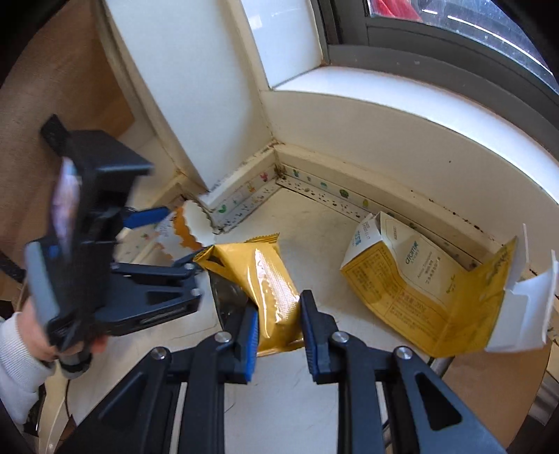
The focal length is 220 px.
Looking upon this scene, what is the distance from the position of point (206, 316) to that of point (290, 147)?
213 millimetres

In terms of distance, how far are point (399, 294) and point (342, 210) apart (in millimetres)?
111

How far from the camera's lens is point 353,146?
0.183 metres

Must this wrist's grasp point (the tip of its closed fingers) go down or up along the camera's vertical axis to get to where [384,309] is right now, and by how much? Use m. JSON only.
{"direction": "down", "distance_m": 0.023}

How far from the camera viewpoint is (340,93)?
162mm

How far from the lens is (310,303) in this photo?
10.8 cm

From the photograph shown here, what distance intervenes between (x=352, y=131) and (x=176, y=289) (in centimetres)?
20.0

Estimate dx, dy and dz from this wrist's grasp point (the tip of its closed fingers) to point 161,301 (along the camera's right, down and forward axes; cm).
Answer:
(-8.6, 0.8, 0.3)

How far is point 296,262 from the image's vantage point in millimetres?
208

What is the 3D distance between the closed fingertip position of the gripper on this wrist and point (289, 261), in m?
0.083

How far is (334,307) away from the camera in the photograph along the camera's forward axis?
176 millimetres

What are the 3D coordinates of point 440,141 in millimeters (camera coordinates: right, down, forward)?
(122, -74, 116)

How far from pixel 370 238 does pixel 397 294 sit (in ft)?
0.185

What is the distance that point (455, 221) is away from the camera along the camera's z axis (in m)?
0.147

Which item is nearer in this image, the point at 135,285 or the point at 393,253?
the point at 135,285

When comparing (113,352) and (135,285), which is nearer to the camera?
(135,285)

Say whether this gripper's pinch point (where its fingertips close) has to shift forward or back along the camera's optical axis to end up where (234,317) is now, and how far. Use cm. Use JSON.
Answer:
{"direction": "back", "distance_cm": 3.1}

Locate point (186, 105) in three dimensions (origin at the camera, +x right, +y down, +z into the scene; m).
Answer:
(-0.089, -0.129, 0.161)

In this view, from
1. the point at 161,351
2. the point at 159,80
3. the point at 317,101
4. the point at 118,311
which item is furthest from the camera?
the point at 317,101

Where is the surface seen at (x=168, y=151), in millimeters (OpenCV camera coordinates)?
(-152, -120, 245)

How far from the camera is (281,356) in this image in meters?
0.162

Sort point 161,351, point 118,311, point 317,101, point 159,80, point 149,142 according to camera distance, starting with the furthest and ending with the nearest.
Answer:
point 149,142, point 317,101, point 159,80, point 118,311, point 161,351

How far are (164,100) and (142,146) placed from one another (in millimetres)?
101

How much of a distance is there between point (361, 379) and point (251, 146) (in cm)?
25.6

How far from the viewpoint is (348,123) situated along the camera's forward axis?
0.550 feet

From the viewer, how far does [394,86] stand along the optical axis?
0.541 feet
